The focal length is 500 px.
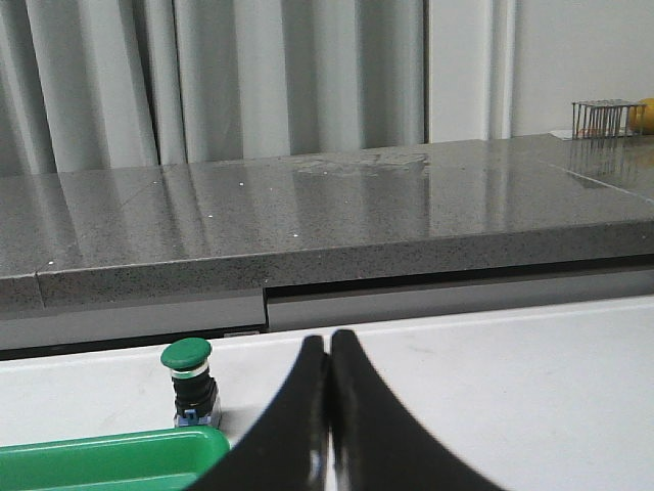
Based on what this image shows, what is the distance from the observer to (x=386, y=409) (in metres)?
0.08

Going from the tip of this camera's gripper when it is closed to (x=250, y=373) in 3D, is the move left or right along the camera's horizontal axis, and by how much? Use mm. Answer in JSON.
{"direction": "left", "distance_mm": 75}

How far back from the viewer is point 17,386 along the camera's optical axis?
50.0cm

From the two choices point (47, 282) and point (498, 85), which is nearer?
point (47, 282)

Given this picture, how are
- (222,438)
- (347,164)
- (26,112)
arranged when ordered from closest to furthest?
(222,438)
(347,164)
(26,112)

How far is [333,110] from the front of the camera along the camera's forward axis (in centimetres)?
116.1

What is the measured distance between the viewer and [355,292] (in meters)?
0.57

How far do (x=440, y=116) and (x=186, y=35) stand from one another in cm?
57.7

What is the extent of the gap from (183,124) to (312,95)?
29.5cm

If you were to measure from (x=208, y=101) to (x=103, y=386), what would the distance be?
754 mm

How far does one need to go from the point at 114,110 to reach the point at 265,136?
1.055ft

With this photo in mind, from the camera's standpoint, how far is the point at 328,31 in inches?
43.40

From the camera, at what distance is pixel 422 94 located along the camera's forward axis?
114.6cm

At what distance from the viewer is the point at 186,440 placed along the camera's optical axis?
37.7 cm

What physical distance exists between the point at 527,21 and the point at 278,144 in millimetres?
596

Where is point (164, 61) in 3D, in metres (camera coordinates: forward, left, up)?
(1.049, 0.331, 0.355)

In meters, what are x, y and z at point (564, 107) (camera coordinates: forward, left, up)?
(1.149, -0.545, 0.284)

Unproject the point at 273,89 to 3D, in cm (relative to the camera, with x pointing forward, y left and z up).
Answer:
(110.5, 11.1, 31.5)

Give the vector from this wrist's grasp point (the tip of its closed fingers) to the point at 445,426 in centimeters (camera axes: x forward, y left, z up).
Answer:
(29.1, -9.4, -12.3)

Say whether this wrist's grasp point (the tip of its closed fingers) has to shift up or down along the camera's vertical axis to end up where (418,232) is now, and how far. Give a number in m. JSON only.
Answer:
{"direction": "up", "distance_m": 0.033}

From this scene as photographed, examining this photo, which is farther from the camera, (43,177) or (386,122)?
(386,122)

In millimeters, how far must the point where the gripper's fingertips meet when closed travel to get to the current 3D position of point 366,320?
468

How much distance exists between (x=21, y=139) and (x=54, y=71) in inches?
6.71

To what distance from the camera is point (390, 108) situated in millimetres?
1170

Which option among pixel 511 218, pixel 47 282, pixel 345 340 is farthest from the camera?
pixel 511 218

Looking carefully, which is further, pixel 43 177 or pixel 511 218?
pixel 43 177

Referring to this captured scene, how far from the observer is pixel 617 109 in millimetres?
1012
